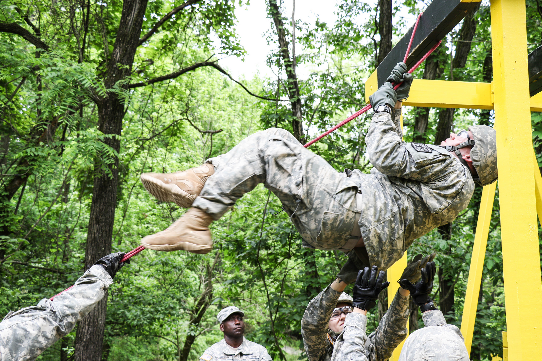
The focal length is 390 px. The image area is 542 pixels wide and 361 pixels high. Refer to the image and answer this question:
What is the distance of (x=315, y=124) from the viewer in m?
7.05

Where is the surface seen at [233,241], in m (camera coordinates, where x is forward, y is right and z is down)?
(6.58, -0.64, 1.04)

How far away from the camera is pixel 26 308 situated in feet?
8.02

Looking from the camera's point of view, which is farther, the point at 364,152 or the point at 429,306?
the point at 364,152

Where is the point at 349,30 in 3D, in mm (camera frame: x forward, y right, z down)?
(8281, 1673, -3193)

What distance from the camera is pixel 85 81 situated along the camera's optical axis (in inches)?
191

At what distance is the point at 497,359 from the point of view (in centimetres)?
700

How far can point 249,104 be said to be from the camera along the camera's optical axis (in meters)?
14.4

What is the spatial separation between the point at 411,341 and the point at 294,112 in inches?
207

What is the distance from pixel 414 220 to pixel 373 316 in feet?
20.4

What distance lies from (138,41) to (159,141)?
3.71 meters

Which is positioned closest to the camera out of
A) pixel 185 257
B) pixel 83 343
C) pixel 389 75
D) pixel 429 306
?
pixel 429 306

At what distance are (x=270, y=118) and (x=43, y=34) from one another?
3961 mm

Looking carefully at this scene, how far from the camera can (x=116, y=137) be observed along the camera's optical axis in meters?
5.52

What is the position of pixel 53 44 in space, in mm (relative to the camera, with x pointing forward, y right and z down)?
(5938, -3331, -2075)

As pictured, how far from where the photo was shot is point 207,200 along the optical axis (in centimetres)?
181

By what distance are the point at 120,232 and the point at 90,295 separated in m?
7.19

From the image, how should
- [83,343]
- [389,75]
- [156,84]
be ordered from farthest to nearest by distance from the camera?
[156,84]
[83,343]
[389,75]

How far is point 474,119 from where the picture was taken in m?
9.69

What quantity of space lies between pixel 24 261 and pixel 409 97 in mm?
7248

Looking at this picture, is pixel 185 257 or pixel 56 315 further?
pixel 185 257

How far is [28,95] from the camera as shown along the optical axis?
689 centimetres

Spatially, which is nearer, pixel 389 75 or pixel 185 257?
pixel 389 75
